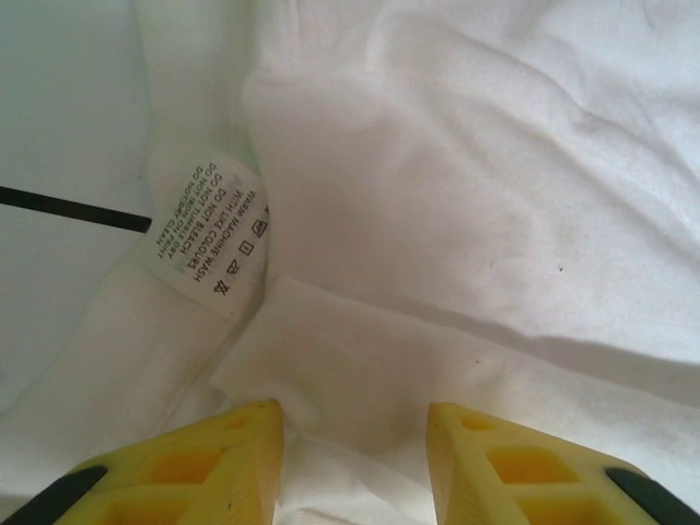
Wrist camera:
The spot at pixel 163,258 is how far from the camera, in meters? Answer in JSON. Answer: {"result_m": 0.103}
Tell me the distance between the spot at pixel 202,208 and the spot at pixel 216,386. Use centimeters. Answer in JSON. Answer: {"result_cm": 4.3}
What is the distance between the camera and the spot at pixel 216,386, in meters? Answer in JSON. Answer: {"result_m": 0.104}
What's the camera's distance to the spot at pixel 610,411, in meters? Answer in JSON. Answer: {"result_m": 0.127}
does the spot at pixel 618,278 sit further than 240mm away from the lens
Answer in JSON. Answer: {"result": false}
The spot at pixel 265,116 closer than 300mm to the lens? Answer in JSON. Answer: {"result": true}
